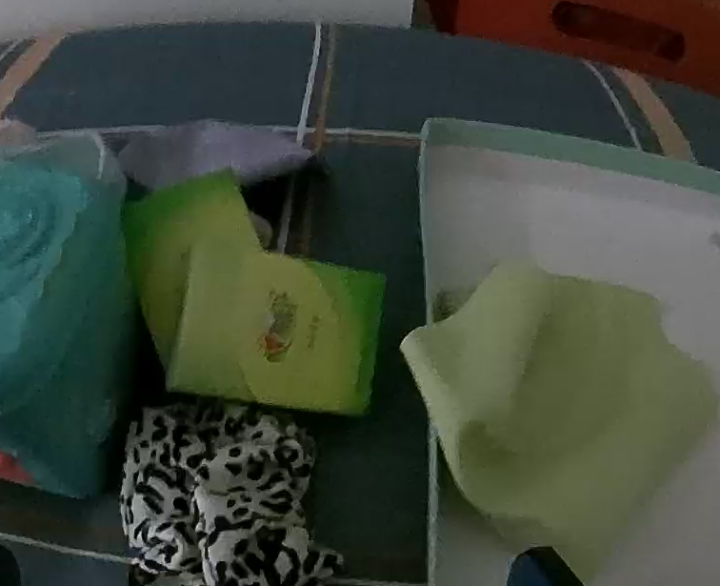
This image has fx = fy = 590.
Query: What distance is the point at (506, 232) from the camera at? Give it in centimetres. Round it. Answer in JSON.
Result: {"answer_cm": 26}
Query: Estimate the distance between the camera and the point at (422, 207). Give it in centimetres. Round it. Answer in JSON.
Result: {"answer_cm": 22}
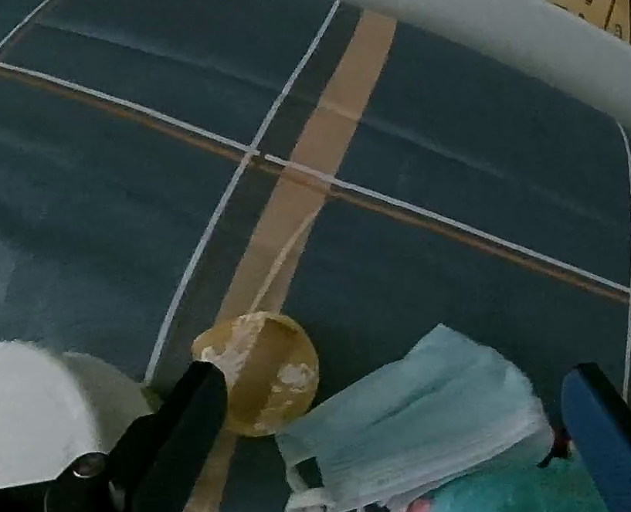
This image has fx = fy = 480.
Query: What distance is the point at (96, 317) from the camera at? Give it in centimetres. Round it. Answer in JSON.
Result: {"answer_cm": 20}
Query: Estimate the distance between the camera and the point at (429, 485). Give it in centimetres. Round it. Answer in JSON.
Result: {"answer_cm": 15}
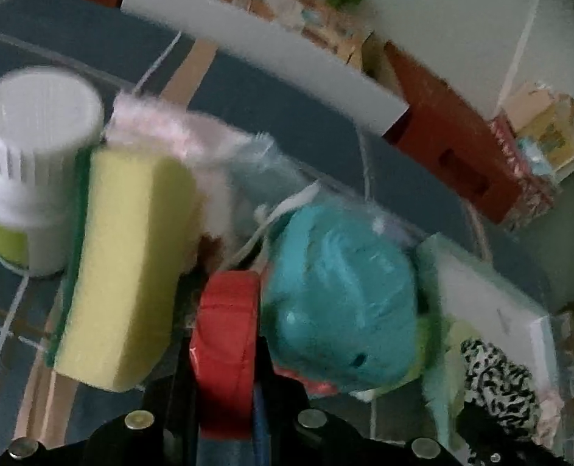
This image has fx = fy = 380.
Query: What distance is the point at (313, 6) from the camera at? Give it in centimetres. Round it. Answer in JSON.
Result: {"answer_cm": 53}
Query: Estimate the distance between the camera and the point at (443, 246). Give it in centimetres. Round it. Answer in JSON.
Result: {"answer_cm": 35}
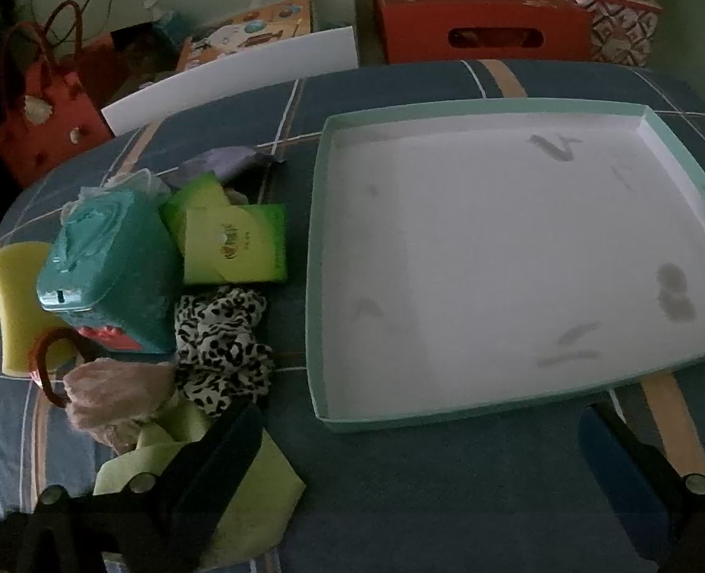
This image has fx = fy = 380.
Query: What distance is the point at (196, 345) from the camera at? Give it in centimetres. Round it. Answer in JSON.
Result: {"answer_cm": 19}
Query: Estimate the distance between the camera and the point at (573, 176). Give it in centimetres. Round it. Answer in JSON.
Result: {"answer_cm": 24}
